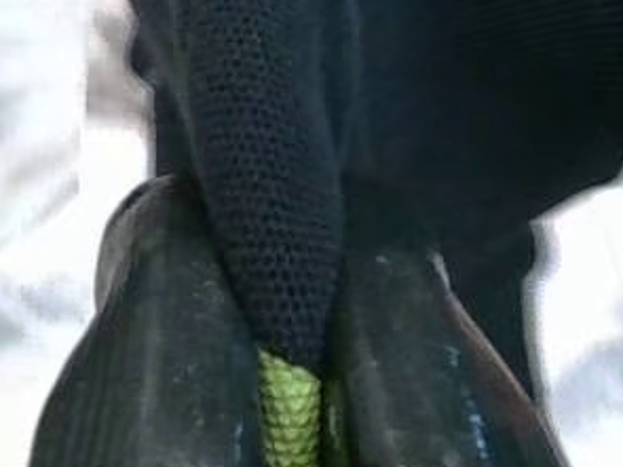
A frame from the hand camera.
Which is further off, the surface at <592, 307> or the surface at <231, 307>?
The surface at <592, 307>
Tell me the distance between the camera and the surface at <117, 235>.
0.07 metres
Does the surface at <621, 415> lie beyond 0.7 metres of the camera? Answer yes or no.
Yes
